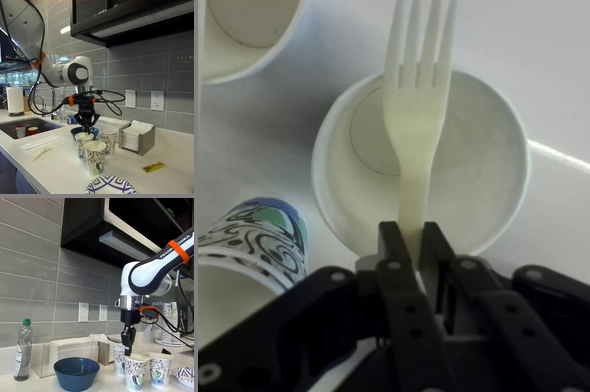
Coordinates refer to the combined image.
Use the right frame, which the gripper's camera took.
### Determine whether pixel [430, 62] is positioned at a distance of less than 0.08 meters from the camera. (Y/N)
N

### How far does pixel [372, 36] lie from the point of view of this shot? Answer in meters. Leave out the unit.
0.252

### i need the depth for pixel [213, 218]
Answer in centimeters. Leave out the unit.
28.2

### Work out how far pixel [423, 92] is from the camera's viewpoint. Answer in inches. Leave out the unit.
5.8

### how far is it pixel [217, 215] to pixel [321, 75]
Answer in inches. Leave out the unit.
5.0

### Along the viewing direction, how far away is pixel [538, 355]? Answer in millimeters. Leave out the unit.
85

